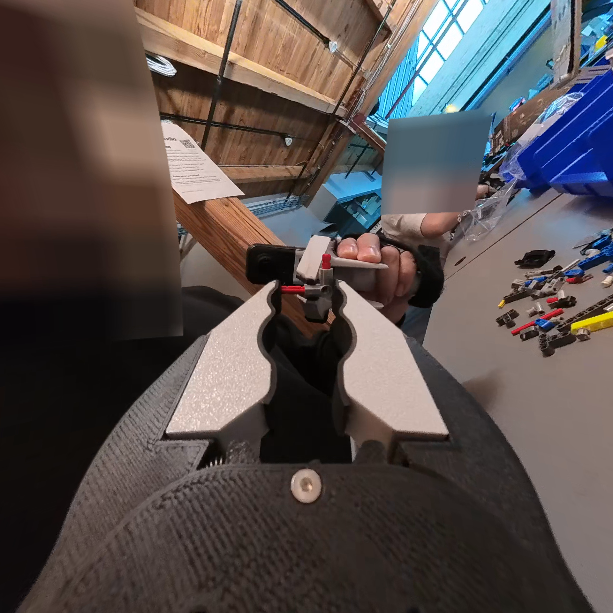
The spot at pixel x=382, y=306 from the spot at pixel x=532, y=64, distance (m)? 6.70 m
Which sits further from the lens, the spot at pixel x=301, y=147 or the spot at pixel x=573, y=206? the spot at pixel x=301, y=147
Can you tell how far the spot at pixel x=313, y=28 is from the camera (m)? 3.09 m
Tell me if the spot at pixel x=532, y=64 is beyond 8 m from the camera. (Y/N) N
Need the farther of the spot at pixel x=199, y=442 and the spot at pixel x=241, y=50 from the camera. the spot at pixel x=241, y=50
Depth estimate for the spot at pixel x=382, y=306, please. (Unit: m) 0.21 m
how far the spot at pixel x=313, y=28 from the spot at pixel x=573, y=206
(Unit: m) 4.17 m
